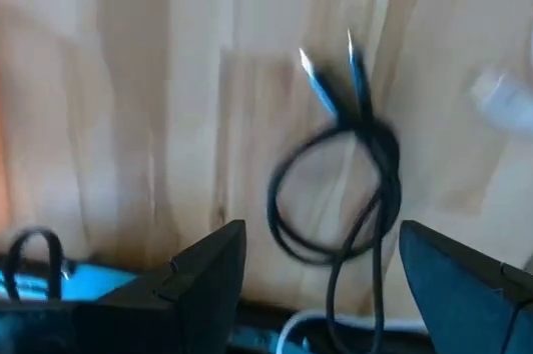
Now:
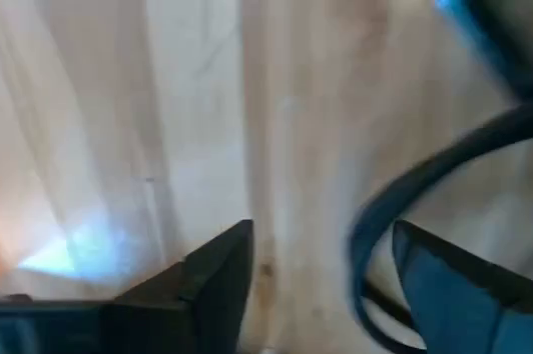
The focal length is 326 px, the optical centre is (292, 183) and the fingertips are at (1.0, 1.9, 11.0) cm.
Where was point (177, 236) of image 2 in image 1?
[165, 189]
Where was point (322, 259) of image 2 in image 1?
[254, 204]
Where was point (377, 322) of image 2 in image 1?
[285, 242]
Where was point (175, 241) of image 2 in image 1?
[163, 191]
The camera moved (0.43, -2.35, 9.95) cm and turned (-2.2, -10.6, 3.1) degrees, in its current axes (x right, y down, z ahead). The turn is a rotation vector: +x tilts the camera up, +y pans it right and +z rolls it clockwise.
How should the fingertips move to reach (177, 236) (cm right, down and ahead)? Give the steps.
Same point in image 1: (165, 189)
Lens distortion: small
With the camera's turn undone = (165, 189) rotated by (2.2, 10.6, -3.1) degrees = (231, 181)
Disparity in y = 181 - 236 = -55 px
Pixels from centre = 181 - 183 = -2 px
Depth = (focal length * move down - pixels from centre * move ahead) / disparity = (326 * (-2.35) - (-2) * 9.95) / (-55) = (-766.1 - (-19.9)) / (-55) = -746.2 / (-55) = 13.6 cm
Right of the camera = (x - centre x) * depth / focal length = (177 - 292) * 13.6 / 326 = -4.8 cm
Down from the camera = (y - centre y) * depth / focal length = (236 - 183) * 13.6 / 326 = 2.2 cm
Offset = (right, down, depth) - fingertips = (-4.8, 2.2, 13.6) - (1.0, 1.9, 11.0) = (-5.8, 0.3, 2.6) cm
If I closed now, would that point be between the fingertips? no
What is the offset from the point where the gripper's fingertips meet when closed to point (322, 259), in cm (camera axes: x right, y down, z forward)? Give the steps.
Same point in image 1: (254, 204)
Lens distortion: small
With the camera's turn undone = (254, 204) rotated by (2.2, 10.6, -3.1) degrees = (315, 192)
Disparity in y = 192 - 259 = -67 px
Pixels from centre = 192 - 183 = 9 px
Depth = (focal length * move down - pixels from centre * move ahead) / disparity = (326 * (-2.35) - 9 * 9.95) / (-67) = (-766.1 - 89.55) / (-67) = -855.65 / (-67) = 12.8 cm
Right of the camera = (x - centre x) * depth / focal length = (322 - 292) * 12.8 / 326 = 1.2 cm
Down from the camera = (y - centre y) * depth / focal length = (259 - 183) * 12.8 / 326 = 3.0 cm
Offset = (right, down, depth) - fingertips = (1.2, 3.0, 12.8) - (1.0, 1.9, 11.0) = (0.2, 1.1, 1.8) cm
If I closed now, would that point be between the fingertips? maybe
